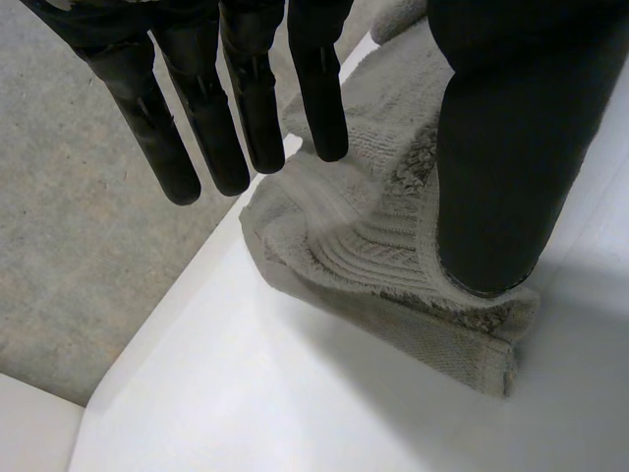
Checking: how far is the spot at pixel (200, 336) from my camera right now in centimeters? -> 35.6
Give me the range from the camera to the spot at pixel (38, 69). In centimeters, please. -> 50.3
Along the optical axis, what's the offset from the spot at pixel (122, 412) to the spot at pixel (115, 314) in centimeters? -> 18.1
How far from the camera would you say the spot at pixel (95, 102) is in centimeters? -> 53.4
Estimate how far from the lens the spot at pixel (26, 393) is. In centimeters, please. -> 51.8
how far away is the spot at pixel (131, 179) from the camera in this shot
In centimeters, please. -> 56.6
